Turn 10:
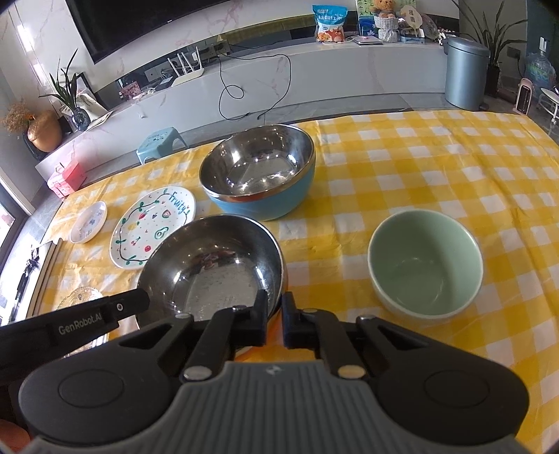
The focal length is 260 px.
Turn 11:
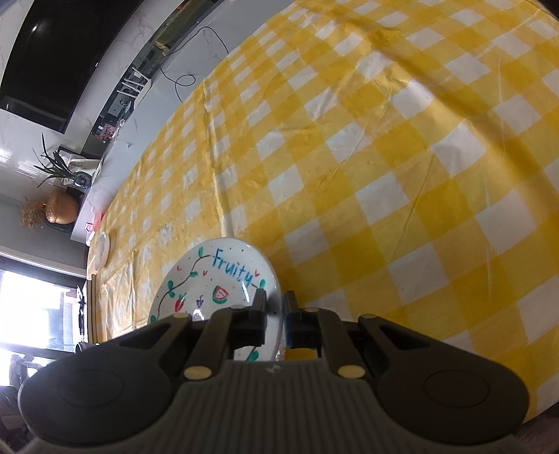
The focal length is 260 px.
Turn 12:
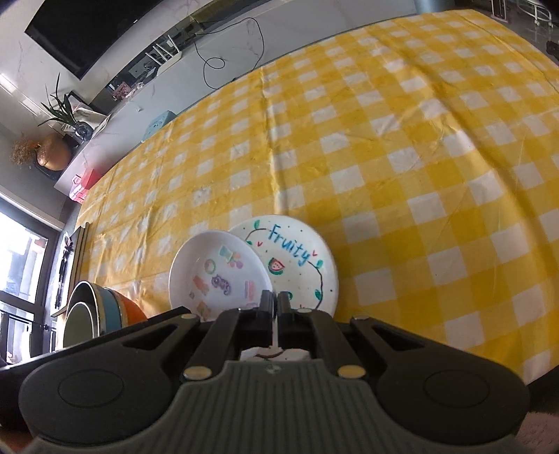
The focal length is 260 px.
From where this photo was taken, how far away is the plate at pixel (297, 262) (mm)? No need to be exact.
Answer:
222 mm
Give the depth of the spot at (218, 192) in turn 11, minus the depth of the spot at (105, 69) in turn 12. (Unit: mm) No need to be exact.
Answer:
-987 mm
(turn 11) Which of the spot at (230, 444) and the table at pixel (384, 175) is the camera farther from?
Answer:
the table at pixel (384, 175)
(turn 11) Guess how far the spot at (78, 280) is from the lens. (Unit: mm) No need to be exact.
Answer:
2129 mm
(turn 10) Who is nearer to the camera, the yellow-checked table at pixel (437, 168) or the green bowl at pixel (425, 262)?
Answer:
the green bowl
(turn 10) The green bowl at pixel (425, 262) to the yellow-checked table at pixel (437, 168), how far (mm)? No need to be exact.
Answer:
161 mm
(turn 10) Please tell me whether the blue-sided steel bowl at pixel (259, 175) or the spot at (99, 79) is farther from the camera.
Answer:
the spot at (99, 79)
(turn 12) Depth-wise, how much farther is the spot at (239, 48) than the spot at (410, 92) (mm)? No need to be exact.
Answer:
917 mm
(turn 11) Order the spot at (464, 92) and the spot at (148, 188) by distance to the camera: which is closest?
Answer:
the spot at (464, 92)
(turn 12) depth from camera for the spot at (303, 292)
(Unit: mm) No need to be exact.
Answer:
208 mm
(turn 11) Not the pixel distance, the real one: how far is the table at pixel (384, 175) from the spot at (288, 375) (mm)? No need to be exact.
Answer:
148 mm
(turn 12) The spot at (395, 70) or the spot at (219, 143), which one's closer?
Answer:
the spot at (395, 70)
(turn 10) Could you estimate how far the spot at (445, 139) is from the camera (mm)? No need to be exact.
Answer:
322 mm
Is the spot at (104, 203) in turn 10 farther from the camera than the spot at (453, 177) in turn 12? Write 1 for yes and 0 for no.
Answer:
1
